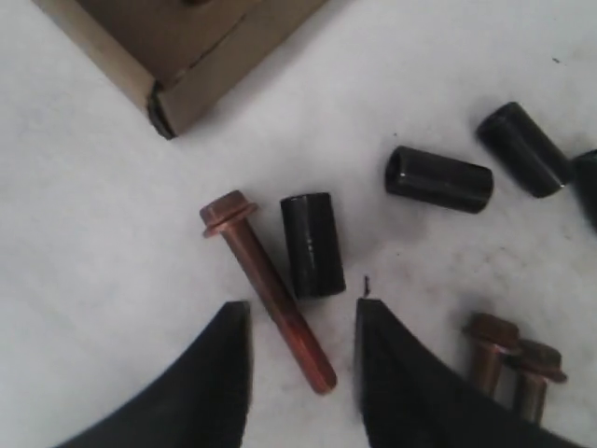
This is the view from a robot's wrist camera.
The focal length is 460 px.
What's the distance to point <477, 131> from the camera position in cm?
16.5 cm.

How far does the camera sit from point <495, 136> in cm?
16.0 cm.

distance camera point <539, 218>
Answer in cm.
16.8 cm.

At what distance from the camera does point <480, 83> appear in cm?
16.6 cm.

